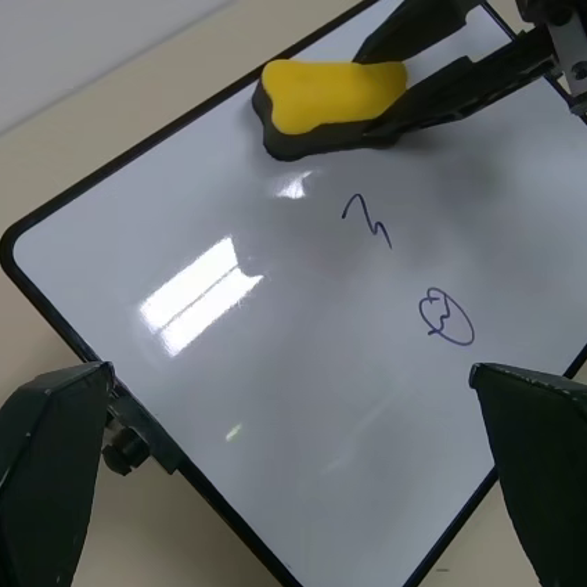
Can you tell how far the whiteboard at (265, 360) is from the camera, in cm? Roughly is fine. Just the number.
21

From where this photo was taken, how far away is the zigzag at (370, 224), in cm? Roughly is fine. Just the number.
24

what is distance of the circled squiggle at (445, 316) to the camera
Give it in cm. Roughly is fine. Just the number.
23

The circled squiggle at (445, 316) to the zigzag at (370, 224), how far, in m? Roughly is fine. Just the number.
0.05

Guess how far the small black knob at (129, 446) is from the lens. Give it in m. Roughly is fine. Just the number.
0.18

